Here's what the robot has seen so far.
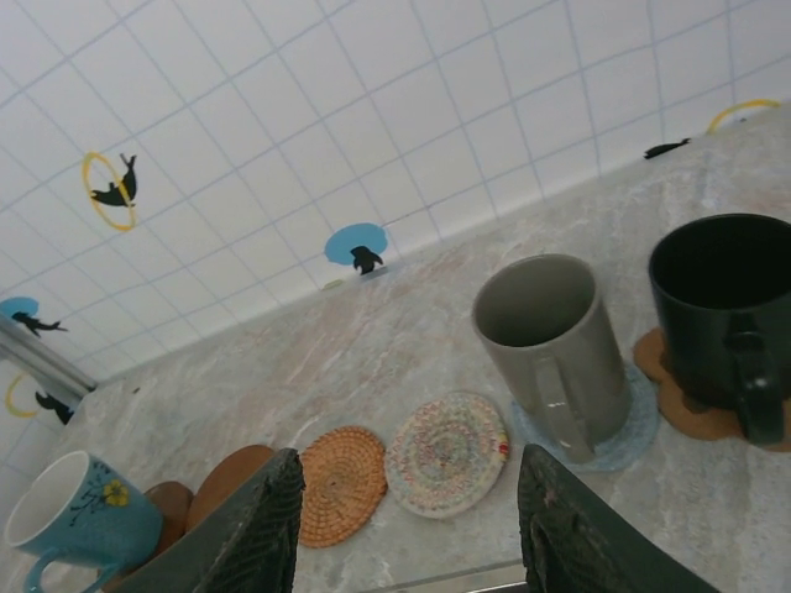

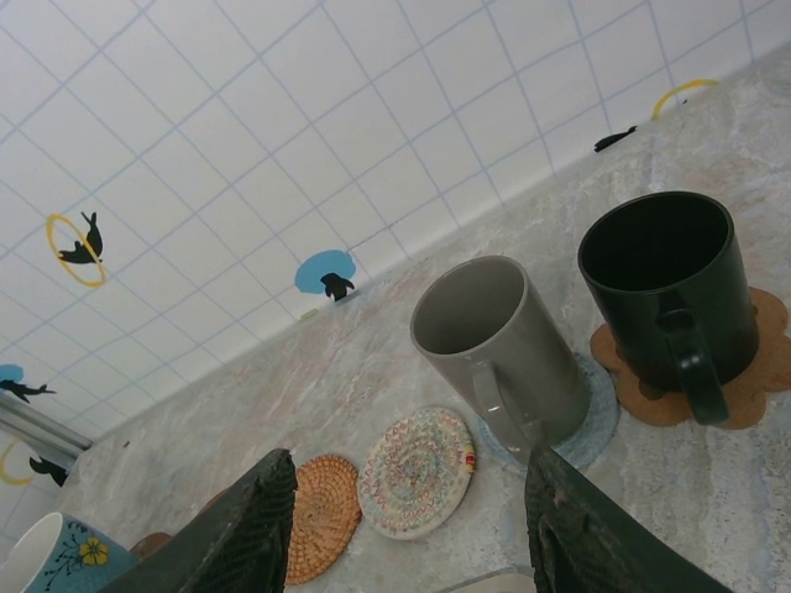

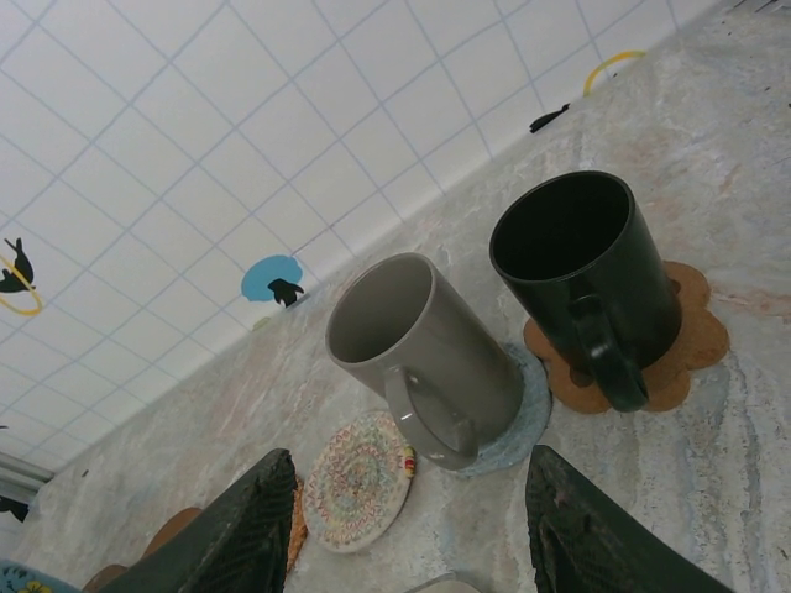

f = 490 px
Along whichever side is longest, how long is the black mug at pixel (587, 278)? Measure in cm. 12.3
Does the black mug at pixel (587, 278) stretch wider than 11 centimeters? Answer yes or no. No
